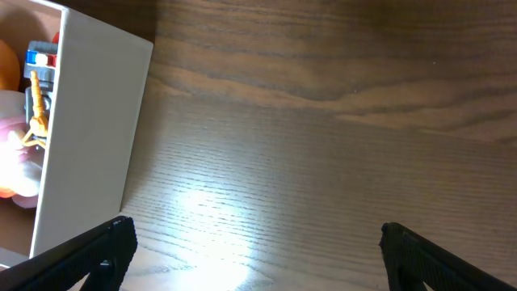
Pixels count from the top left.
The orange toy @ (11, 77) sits 294 mm from the gripper's fingertips.
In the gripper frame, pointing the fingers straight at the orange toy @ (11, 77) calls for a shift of 233 mm to the left and 27 mm up.
